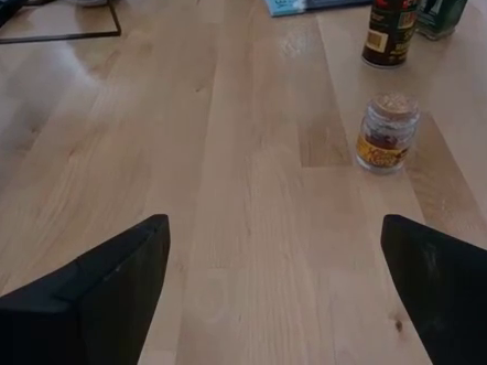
Please state whether the small cork-topped jar near (386, 138) is down or up from the green-lidded jar near (439, 10) in the image frame. Answer in JSON.
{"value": "down"}
Is the small cork-topped jar near (386, 138) too wide to fit between gripper fingers opened all the way to 0.6in? Answer in JSON.
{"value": true}
camera fixed. does the green-lidded jar near (439, 10) move left or right to get centred horizontally? Answer in JSON.
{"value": "left"}
